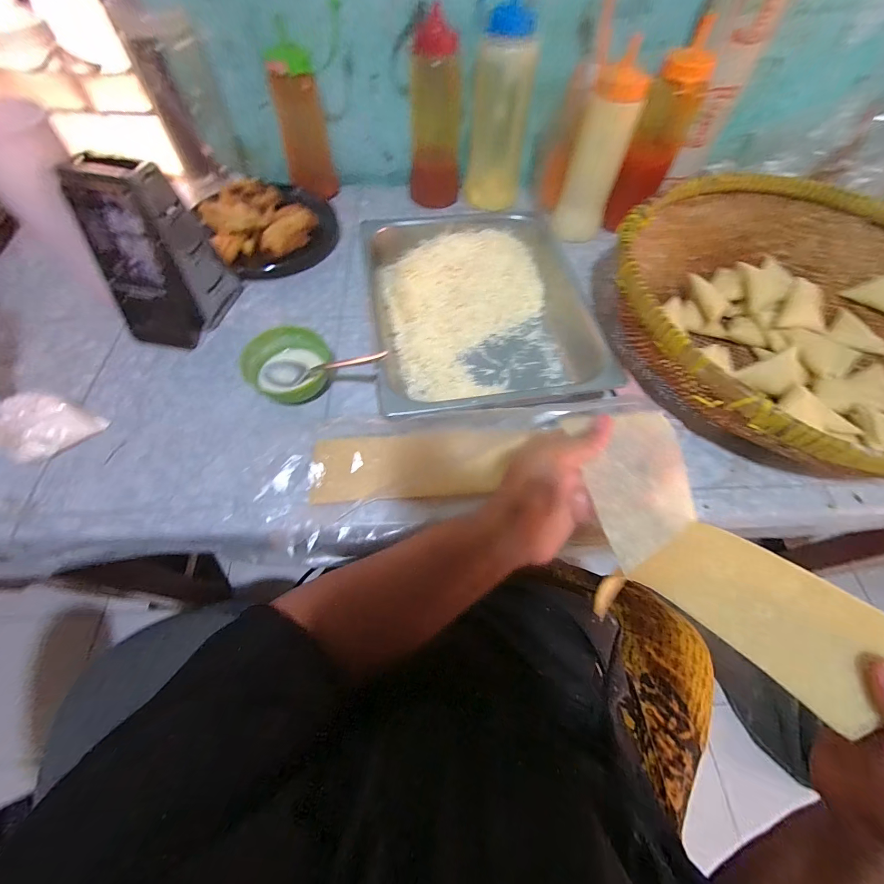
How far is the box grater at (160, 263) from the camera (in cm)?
42.8
